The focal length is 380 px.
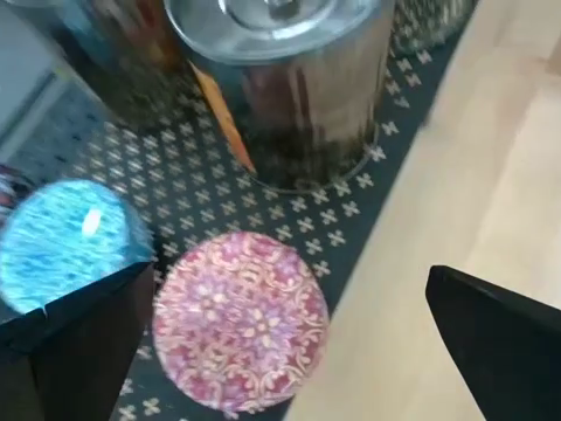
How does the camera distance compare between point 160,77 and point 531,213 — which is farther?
point 531,213

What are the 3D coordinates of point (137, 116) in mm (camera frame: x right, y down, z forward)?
(-79, -52, 204)

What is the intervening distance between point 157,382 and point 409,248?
0.717ft

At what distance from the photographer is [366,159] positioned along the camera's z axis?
0.624ft

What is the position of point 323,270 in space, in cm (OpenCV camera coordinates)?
(1.9, 2.7, 17.3)

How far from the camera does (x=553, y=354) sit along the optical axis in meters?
0.070

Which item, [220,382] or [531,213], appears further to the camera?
[531,213]

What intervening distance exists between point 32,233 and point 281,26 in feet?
0.407

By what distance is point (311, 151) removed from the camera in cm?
15.8

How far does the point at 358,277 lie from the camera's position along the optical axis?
30.4 centimetres

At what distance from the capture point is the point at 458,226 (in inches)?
12.23

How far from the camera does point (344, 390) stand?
0.274 meters

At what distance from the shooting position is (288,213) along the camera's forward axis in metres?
0.186

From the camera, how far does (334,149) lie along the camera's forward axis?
162 mm

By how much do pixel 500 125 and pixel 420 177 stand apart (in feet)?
0.280

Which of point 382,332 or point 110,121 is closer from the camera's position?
point 110,121

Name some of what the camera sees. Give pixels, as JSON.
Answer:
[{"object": "pink holder", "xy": [240, 306]}]

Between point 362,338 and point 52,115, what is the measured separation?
0.267m
